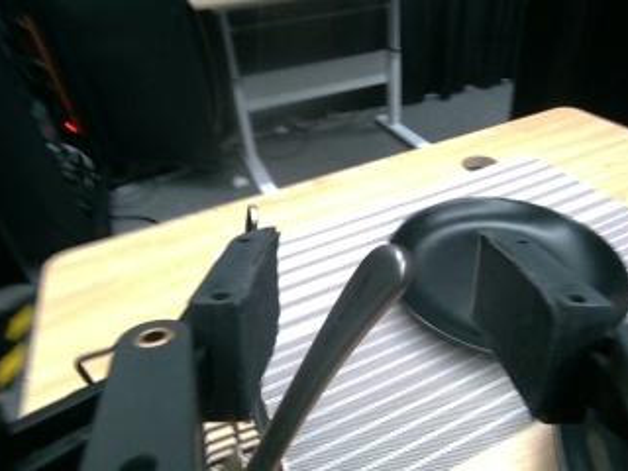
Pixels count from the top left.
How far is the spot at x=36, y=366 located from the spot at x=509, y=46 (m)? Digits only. 2.71
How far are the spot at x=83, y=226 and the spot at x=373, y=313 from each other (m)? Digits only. 1.53
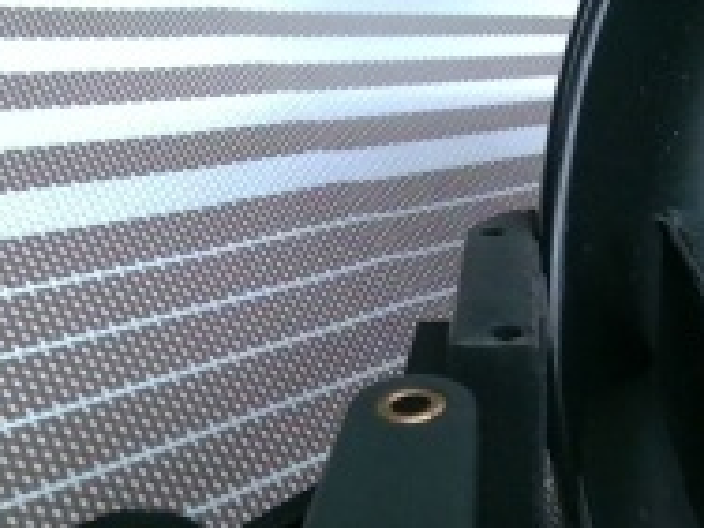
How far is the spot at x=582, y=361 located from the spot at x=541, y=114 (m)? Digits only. 0.18
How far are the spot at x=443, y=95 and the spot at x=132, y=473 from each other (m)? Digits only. 0.15
